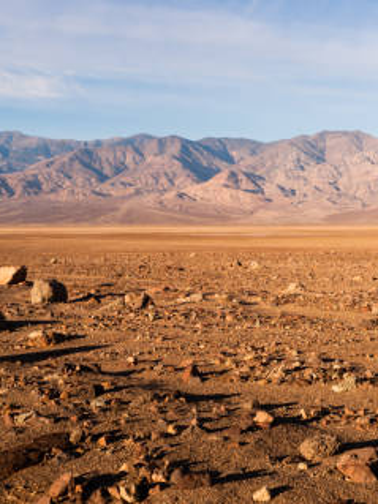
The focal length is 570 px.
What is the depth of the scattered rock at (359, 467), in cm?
469.1
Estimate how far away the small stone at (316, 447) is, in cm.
505.5
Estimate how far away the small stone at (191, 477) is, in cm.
460.2
